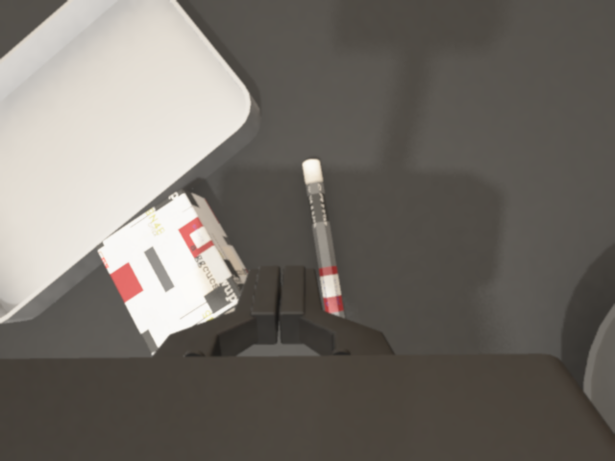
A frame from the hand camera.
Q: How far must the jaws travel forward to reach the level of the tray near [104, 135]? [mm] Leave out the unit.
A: 161
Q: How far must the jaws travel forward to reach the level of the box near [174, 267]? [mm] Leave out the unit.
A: 75
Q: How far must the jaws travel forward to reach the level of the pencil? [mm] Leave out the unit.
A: 96
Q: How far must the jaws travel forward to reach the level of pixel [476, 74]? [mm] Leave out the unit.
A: 148
